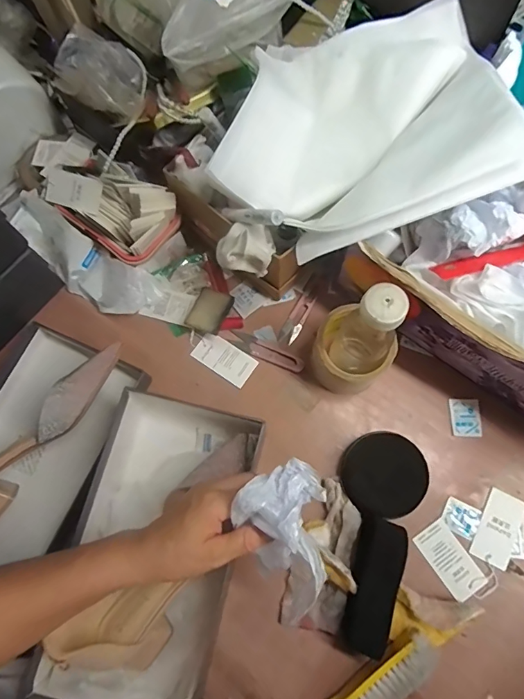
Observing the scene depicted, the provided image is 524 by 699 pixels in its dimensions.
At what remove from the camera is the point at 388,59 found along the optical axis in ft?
1.655

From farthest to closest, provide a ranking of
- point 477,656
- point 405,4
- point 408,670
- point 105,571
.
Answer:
point 405,4 > point 477,656 > point 408,670 > point 105,571

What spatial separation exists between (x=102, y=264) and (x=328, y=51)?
388 millimetres

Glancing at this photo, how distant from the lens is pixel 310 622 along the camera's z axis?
1.541ft

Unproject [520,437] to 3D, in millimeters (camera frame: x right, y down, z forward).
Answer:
(310, 105, 525)

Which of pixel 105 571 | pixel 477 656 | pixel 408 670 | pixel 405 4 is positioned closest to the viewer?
pixel 105 571

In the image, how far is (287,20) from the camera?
22.19 inches

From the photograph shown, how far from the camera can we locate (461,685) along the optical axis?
1.505 feet

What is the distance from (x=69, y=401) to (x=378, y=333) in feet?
1.088

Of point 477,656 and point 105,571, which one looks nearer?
point 105,571

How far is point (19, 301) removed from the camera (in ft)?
1.806

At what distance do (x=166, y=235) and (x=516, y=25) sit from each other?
17.74 inches

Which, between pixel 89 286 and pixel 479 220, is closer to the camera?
pixel 479 220

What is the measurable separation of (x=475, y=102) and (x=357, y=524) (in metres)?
0.446

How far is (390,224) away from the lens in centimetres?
42.1

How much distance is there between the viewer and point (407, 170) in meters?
0.425

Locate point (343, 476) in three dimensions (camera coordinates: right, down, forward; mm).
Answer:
(94, 146, 503)

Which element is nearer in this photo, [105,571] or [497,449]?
[105,571]

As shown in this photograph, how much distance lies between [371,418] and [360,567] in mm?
164

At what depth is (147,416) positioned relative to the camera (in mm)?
531

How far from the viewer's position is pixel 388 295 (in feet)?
1.244

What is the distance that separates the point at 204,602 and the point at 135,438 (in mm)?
198

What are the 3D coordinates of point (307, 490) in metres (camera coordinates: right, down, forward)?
(0.038, 0.117, 0.362)
